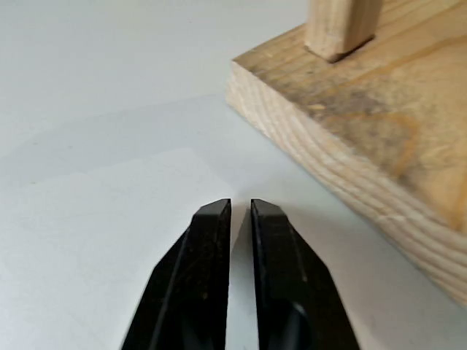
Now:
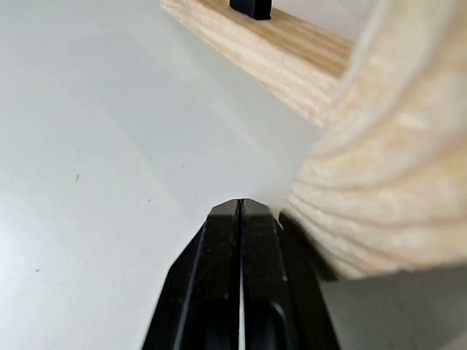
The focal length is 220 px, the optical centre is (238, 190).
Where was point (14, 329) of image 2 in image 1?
out of view
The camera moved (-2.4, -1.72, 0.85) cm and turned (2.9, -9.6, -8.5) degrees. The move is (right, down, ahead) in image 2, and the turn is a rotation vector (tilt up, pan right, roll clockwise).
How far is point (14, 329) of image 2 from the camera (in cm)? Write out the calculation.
In image 1: out of view, so can't triangulate
Depth by eye ~ 7.7 cm
